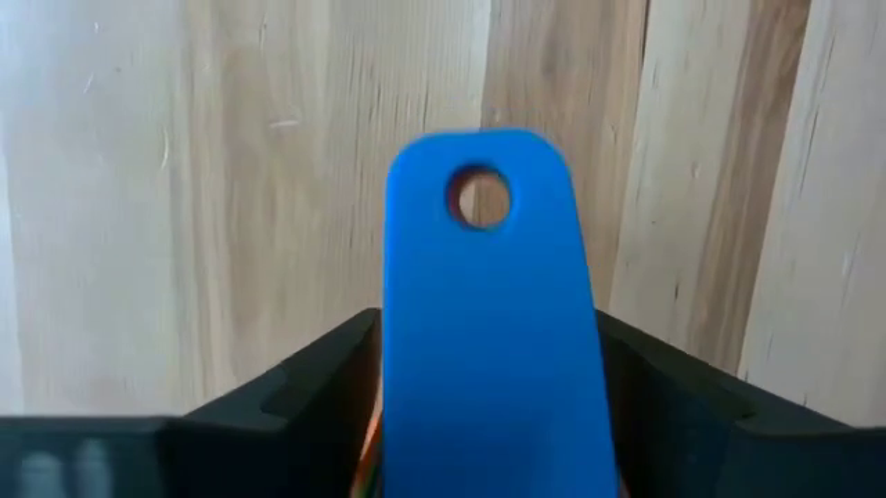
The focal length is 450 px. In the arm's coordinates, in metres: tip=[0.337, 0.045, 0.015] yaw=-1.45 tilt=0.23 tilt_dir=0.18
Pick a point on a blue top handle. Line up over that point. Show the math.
Blue top handle: pixel (485, 347)
Spot straight below the gripper: (487, 331)
Offset right in the picture: about -0.003 m
Offset up in the picture: about 0.008 m (as if seen from straight overhead; perspective puts the point's pixel below the landing spot)
Picture right, in the arm's axes = (cos(yaw), sin(yaw)) = (cos(-1.45), sin(-1.45)) = (0.121, -0.993)
Picture up, in the arm's axes = (-sin(yaw), cos(yaw)) = (0.993, 0.121)
Move = offset right * picture right + offset up * picture up = -0.003 * (0.121, -0.993) + 0.008 * (0.993, 0.121) = (0.008, 0.004) m
Target = tip + move = (0.337, 0.045) + (0.008, 0.004) = (0.345, 0.049) m
Length of the move = sqrt(0.008^2 + 0.004^2) = 0.009 m
Already lined up (within 0.02 m)? 0.009 < 0.02, so yes
